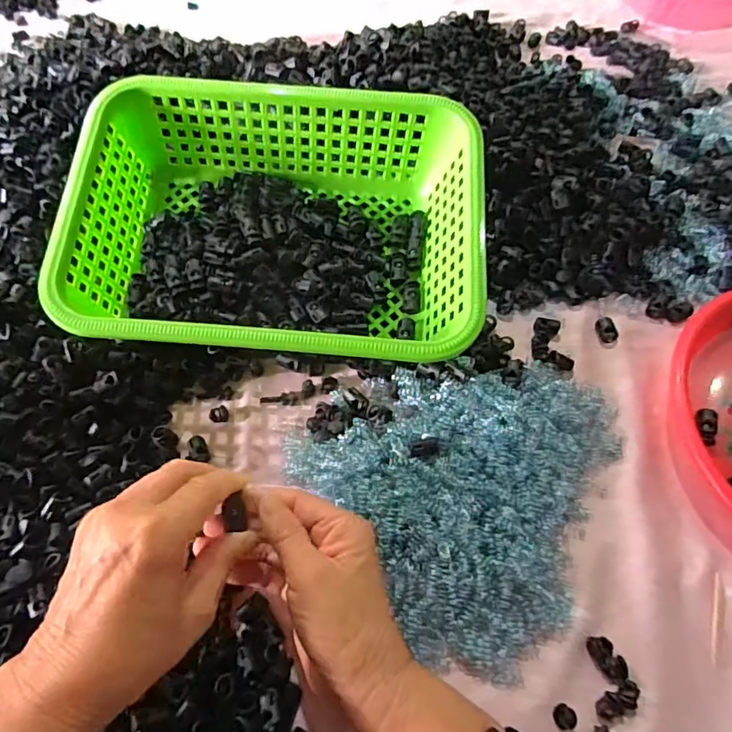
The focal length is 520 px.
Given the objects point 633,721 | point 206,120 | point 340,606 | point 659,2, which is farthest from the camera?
point 659,2

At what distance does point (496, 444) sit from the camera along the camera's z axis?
374mm

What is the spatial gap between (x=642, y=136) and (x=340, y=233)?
365 millimetres

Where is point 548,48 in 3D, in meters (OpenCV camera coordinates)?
(0.219, -0.386, 0.665)

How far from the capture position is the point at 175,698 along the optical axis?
291mm

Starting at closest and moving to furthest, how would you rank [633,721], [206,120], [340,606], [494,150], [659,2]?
1. [340,606]
2. [633,721]
3. [206,120]
4. [494,150]
5. [659,2]

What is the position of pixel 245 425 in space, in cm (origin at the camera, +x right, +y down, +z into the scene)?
(-9.4, 4.6, 39.9)

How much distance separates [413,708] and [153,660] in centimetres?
12.9

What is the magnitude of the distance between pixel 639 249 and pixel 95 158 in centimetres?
45.5

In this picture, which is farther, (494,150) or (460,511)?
(494,150)

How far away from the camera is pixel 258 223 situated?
1.389 ft

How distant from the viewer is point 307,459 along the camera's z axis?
0.376 m

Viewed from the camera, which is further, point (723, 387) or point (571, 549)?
point (723, 387)

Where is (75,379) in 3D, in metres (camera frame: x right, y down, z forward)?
(-0.216, 0.010, 0.373)

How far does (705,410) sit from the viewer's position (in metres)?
0.420

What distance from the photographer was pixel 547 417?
394mm

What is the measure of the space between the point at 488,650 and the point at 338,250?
308mm

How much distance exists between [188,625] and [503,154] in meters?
0.438

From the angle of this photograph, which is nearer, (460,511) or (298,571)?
(298,571)

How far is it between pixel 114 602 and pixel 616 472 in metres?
0.339

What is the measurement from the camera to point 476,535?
1.137 feet

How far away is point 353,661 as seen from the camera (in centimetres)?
26.3

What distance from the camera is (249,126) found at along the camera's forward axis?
0.429 metres
